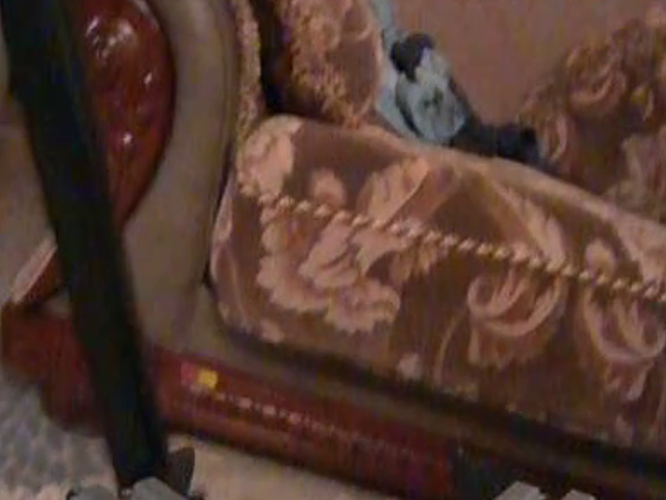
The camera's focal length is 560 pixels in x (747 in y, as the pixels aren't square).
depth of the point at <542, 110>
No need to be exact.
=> 54 inches
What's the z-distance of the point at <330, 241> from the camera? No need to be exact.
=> 28 inches
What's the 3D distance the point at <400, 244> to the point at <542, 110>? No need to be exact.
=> 32 inches
